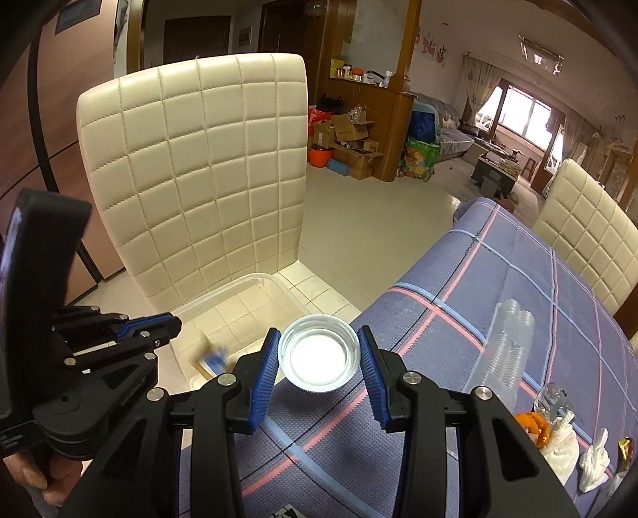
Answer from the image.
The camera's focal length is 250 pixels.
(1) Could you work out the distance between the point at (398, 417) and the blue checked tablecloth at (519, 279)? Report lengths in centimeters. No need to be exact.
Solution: roughly 31 cm
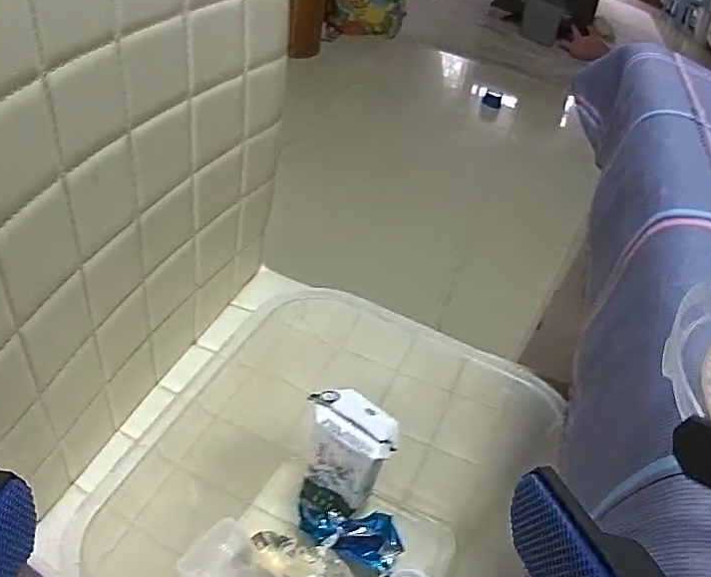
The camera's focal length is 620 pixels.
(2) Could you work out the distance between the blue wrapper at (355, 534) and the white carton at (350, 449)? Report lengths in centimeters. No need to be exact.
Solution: roughly 7 cm
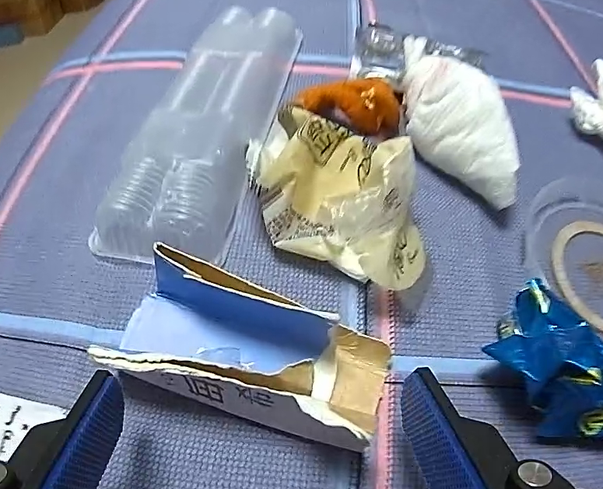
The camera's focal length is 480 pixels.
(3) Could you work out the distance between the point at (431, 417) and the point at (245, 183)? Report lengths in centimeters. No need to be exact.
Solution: roughly 12 cm
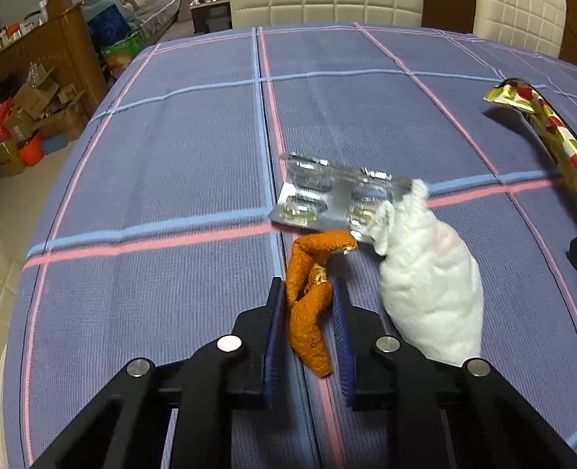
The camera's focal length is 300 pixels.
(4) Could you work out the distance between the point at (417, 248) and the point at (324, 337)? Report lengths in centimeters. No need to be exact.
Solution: roughly 5 cm
